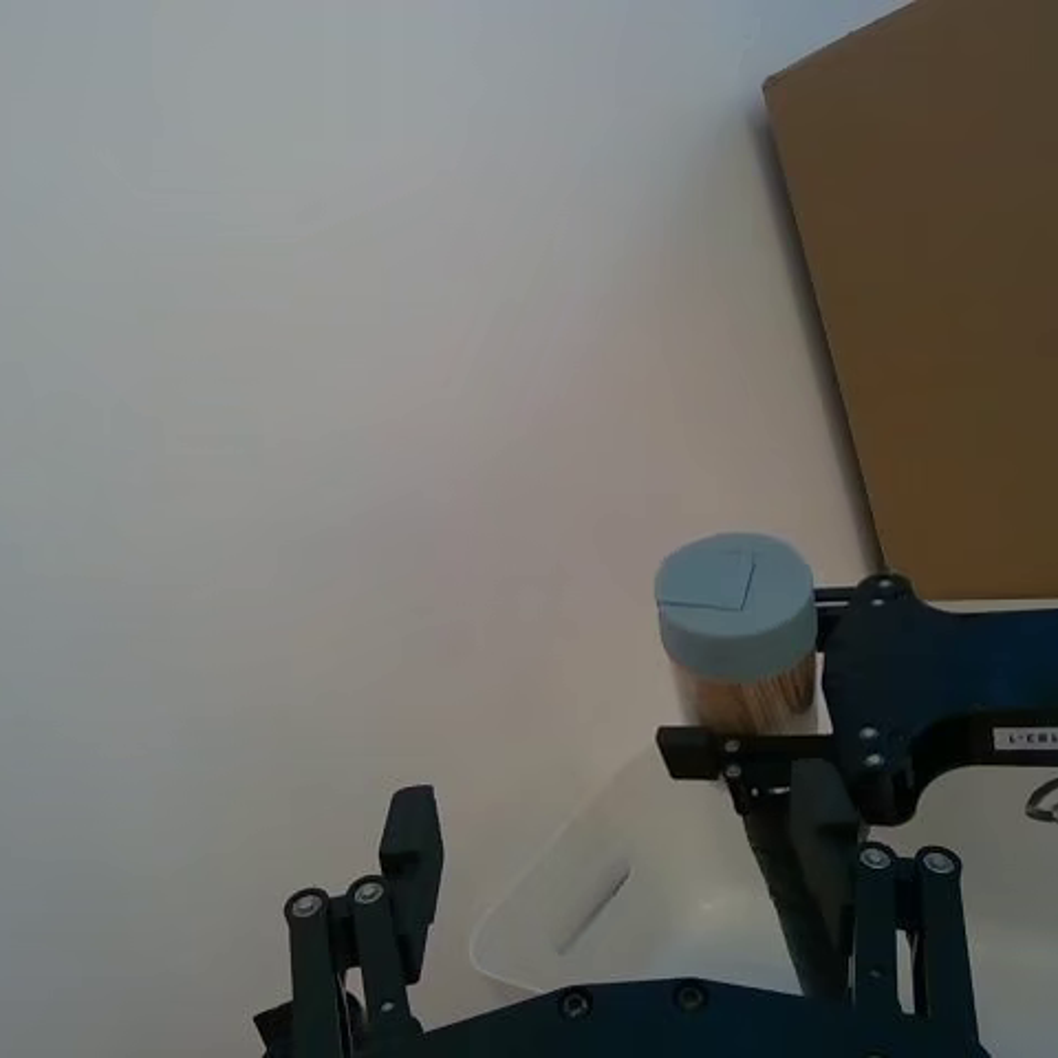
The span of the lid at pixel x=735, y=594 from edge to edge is 1.9 inches.
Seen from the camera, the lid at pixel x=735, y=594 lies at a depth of 10.7 inches.
